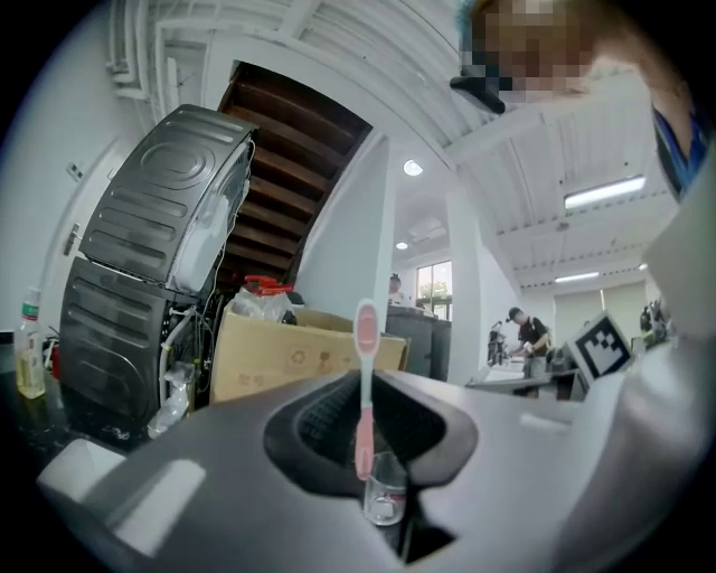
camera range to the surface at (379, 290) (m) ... 0.83
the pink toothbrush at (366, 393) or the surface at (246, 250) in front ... pink toothbrush at (366, 393)
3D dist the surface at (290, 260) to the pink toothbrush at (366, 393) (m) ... 2.22
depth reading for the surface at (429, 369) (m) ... 1.15
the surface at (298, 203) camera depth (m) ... 1.56
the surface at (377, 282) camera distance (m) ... 0.83
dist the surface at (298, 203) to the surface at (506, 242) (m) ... 3.45
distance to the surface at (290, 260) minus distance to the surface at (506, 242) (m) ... -0.44
